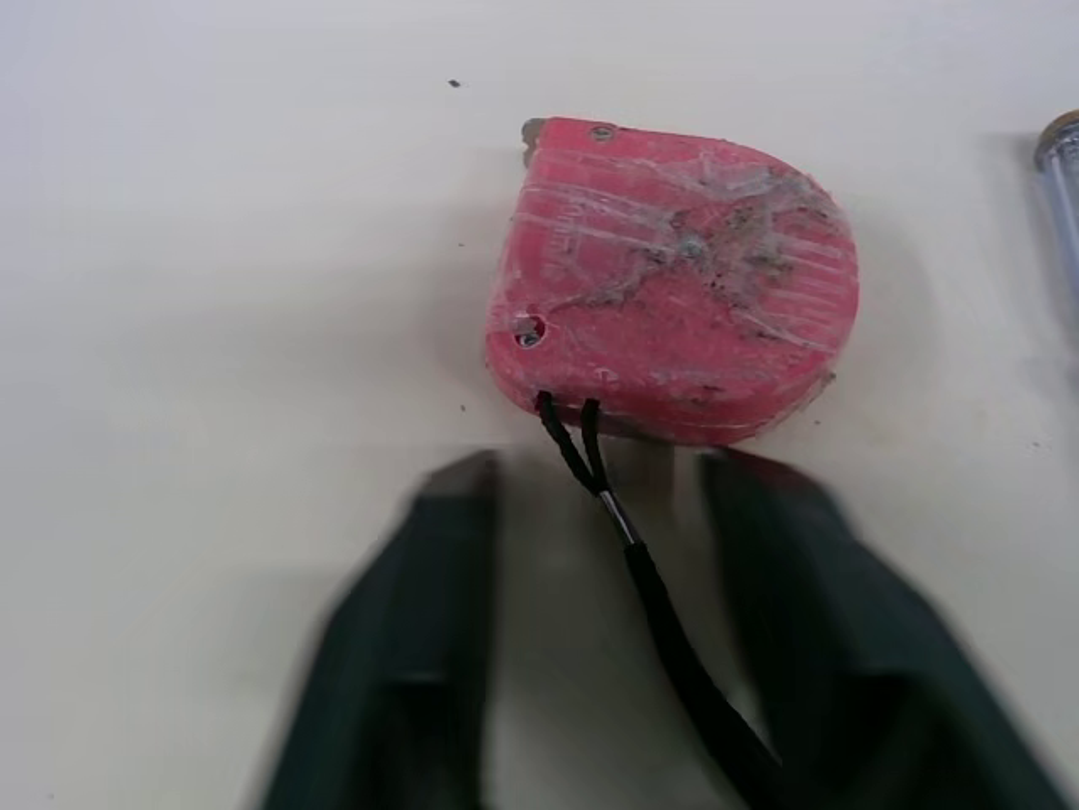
Question: Teleop here, how wide is the pink tape measure so I can set the jaws?
Answer: 5.4 cm.

Question: Could you estimate how far the pink tape measure is from the camera?
Answer: 10.1 cm.

Question: Work out how far the black strap is from the camera's viewpoint.
Answer: 9.3 cm.

